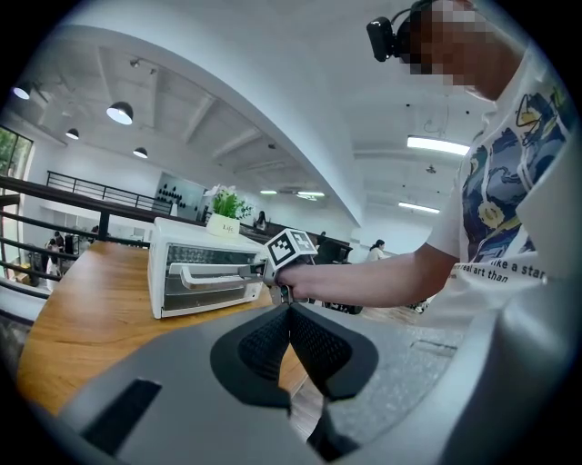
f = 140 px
How much extra distance from the camera does the point at 402,250 have compared with the point at 260,121?
Answer: 2.98 m
Which object has the greater depth, the point at 306,163 or the point at 355,259?
Answer: The point at 355,259
Give the depth of the point at 207,129 relative to the camera.
Answer: 3.35 m
